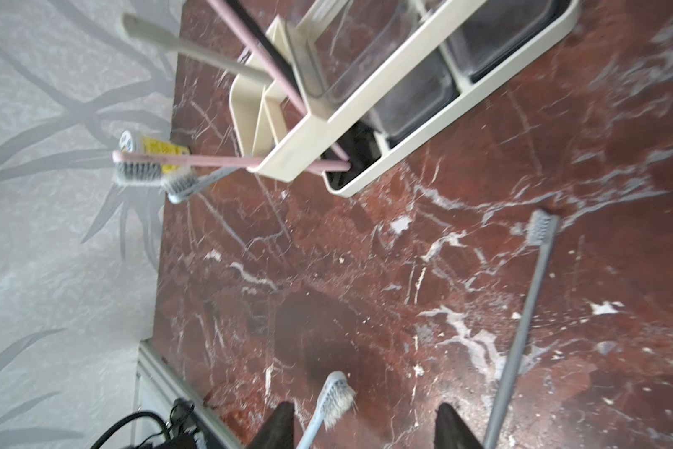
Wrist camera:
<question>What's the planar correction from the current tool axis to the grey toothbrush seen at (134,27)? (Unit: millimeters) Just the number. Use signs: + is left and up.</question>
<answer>[+116, +119]</answer>
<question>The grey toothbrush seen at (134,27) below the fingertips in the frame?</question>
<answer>no</answer>
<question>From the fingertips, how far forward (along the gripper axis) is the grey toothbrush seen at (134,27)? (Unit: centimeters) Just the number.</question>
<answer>11.2</answer>
